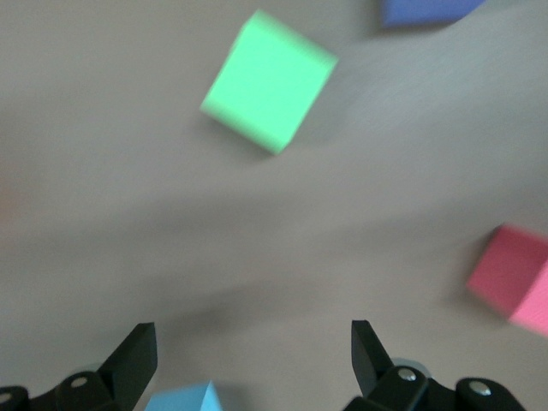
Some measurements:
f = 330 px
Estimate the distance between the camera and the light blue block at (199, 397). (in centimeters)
29.7 centimetres
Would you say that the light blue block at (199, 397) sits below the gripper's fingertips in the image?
yes
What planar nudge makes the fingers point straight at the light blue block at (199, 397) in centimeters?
5.8 centimetres left; 12.7 centimetres down
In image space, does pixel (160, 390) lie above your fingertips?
no
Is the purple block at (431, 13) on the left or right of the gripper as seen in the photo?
right
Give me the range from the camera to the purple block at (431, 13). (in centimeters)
24.1 centimetres
